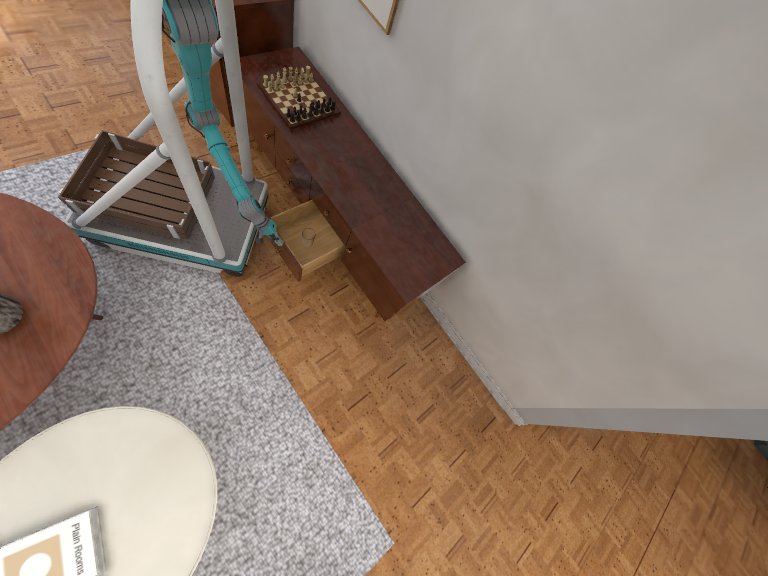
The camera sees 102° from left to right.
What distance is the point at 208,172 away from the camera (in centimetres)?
170.5

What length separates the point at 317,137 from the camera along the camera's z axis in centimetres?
165.8

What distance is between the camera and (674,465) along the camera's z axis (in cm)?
234.5

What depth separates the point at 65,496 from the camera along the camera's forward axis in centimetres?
111.7

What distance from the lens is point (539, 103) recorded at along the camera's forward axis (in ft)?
3.38

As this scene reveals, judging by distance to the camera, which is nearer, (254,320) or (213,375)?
(213,375)

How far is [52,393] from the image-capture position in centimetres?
146.8

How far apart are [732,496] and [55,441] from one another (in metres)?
4.20

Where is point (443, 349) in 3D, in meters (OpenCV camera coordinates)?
(0.403, 0.416, 2.127)

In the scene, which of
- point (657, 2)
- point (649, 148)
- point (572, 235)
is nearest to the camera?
point (657, 2)

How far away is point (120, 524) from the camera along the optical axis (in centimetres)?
113.3

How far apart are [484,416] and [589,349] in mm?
927

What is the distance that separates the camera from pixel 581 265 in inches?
47.05

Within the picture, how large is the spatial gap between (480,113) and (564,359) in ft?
3.79

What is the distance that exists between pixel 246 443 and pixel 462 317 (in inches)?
54.85

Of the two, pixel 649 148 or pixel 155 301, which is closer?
pixel 649 148

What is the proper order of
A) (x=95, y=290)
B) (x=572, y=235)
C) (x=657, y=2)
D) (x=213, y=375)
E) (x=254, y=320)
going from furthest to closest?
(x=254, y=320)
(x=213, y=375)
(x=95, y=290)
(x=572, y=235)
(x=657, y=2)

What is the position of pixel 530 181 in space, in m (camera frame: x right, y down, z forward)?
(0.553, -0.402, 1.186)

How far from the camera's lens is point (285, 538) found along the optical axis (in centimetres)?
153.3

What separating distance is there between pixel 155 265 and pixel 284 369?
93.9 cm

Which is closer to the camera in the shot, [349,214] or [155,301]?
[349,214]

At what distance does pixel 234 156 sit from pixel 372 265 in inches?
55.28

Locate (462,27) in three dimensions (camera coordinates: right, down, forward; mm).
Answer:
(275, -911, 1099)
